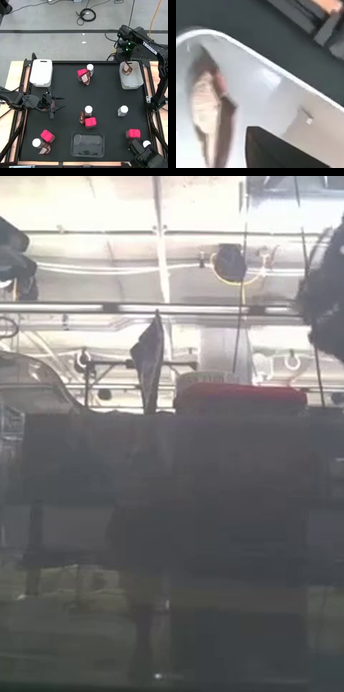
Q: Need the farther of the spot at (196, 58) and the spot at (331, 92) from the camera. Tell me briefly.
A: The more distant is the spot at (331, 92).
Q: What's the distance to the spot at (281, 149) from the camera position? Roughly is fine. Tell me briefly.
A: 3 in or so.
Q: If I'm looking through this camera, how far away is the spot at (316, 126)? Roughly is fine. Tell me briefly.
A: Roughly 11 in.
